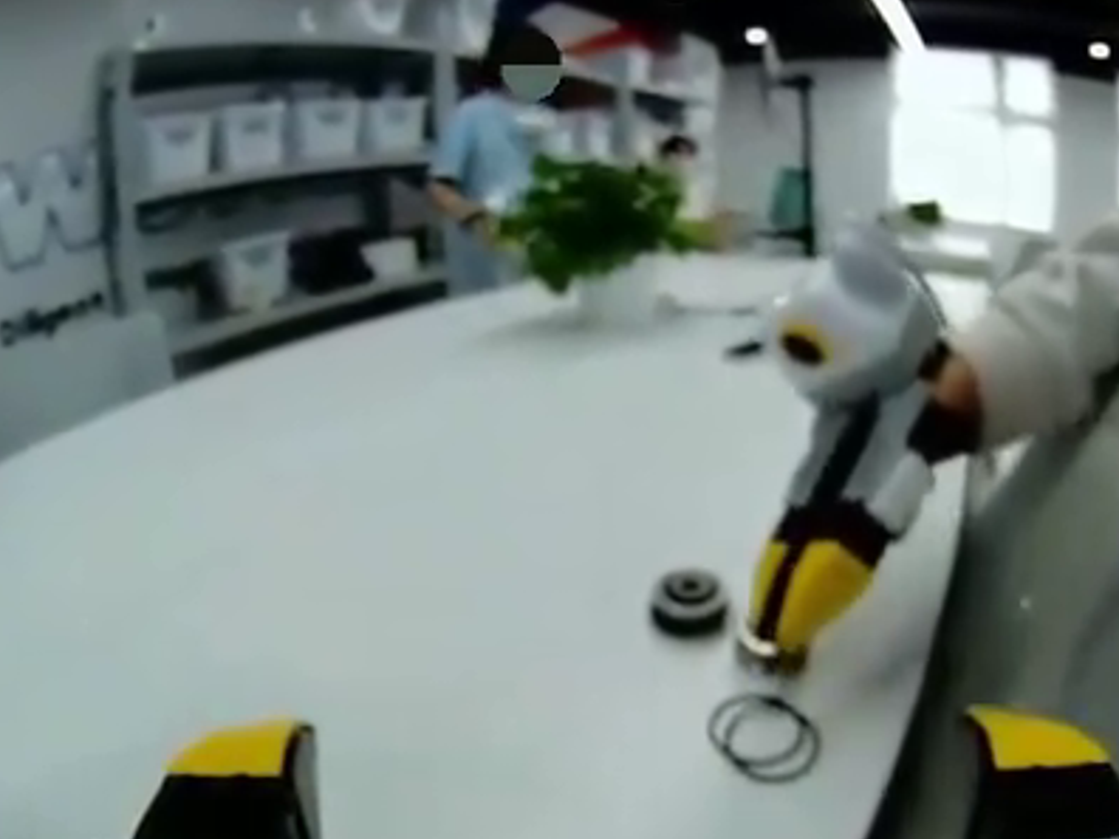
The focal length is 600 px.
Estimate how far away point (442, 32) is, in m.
2.206
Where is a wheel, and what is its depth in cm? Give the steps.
Position in the image: (688, 603)
Edges: (651, 603), (730, 603)
Apparent span = 730 - 651 = 79 px
Actual span ≈ 4.3 cm
Distance from the camera = focal length × actual span / apparent span = 600 × 4.3 / 79 = 32.7 cm
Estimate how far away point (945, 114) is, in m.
3.850
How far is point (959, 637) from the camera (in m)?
0.330
